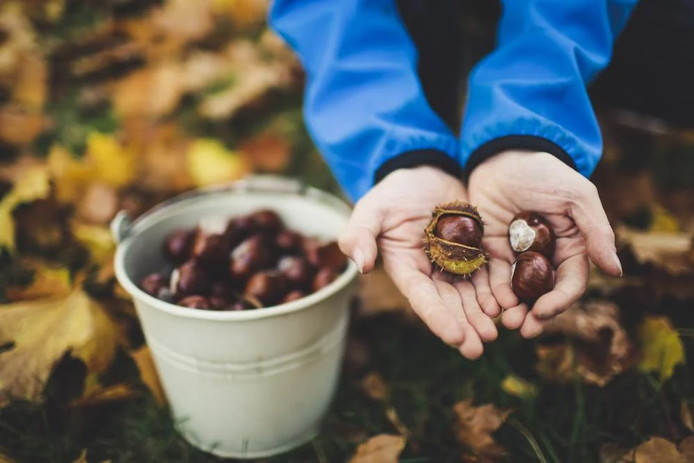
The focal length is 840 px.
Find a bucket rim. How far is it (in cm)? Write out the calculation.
Location: (232, 315)
Edge pixels: (114, 269), (349, 259)
Span in pixels = √((349 − 114)² + (269 − 259)²) = 235 px
Physical span ≈ 19.9 cm
Distance = focal length × physical span / span in pixels = 840 × 19.9 / 235 = 71.1 cm
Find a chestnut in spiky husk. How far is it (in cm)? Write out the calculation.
Location: (455, 238)
Edge pixels: (452, 202), (459, 274)
Span in pixels = √((459 − 452)² + (274 − 202)²) = 72 px
Physical span ≈ 5.9 cm
Distance = focal length × physical span / span in pixels = 840 × 5.9 / 72 = 68.8 cm
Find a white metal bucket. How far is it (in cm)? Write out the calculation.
Location: (243, 348)
Edge pixels: (218, 188), (266, 455)
Span in pixels = √((266 − 218)² + (455 − 188)²) = 271 px
Physical span ≈ 23.8 cm
Distance = focal length × physical span / span in pixels = 840 × 23.8 / 271 = 73.8 cm
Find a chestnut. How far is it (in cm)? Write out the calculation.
Location: (531, 276)
Edge pixels: (529, 302), (533, 251)
Span in pixels = √((533 − 529)² + (302 − 251)²) = 51 px
Physical span ≈ 4.0 cm
Distance = focal length × physical span / span in pixels = 840 × 4.0 / 51 = 65.9 cm
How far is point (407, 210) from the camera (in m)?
0.718
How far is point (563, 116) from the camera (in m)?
0.732
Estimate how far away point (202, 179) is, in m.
1.025
